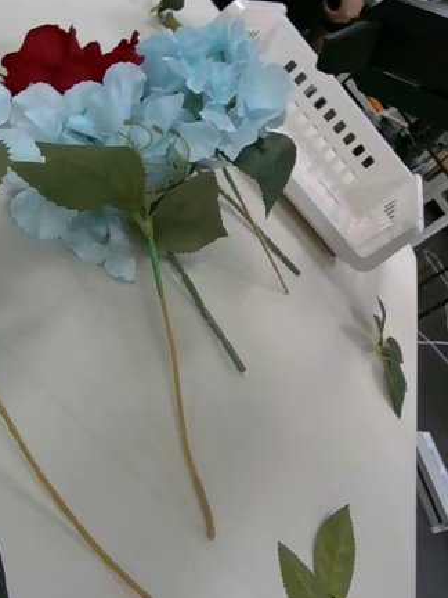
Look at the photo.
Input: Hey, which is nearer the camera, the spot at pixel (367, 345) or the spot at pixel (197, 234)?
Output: the spot at pixel (197, 234)
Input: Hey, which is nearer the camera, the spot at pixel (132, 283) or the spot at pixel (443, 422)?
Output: the spot at pixel (132, 283)
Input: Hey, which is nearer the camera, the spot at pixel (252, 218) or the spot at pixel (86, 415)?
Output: the spot at pixel (86, 415)
